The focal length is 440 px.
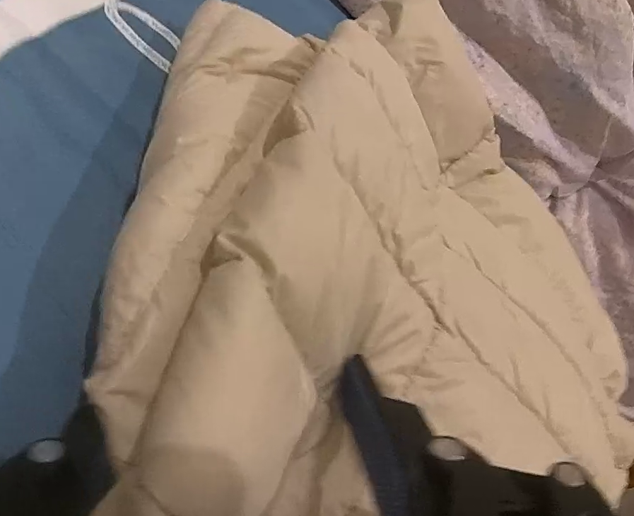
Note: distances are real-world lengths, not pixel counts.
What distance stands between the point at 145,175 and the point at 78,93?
0.050 m

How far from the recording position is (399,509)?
0.070m

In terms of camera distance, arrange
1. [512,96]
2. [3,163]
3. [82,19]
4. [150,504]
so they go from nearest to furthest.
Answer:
[150,504], [3,163], [82,19], [512,96]

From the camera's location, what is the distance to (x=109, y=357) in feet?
0.305

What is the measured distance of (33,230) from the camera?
0.107 meters

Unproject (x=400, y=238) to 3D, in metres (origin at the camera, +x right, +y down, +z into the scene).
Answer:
(0.030, -0.007, 0.155)

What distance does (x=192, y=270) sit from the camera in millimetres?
111

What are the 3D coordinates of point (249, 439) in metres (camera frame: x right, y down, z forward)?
(-0.014, 0.040, 0.089)

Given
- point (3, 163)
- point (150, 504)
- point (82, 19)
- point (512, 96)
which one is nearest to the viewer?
point (150, 504)

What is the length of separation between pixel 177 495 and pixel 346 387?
52 millimetres

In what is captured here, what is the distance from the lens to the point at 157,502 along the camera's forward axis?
0.075m

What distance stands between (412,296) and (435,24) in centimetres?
13.3

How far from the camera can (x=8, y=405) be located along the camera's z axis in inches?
3.42

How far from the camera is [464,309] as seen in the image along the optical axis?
17.6cm

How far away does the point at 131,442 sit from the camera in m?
0.086

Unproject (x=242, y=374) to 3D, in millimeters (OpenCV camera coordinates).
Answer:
(-16, 26, 92)

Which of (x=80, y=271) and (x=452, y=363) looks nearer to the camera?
(x=80, y=271)

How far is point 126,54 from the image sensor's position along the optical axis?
0.153 metres

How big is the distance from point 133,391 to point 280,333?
1.50 inches

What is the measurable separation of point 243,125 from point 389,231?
0.061m

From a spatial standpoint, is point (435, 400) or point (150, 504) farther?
point (435, 400)

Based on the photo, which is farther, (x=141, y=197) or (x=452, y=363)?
(x=452, y=363)

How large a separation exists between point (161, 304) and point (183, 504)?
1.95 inches
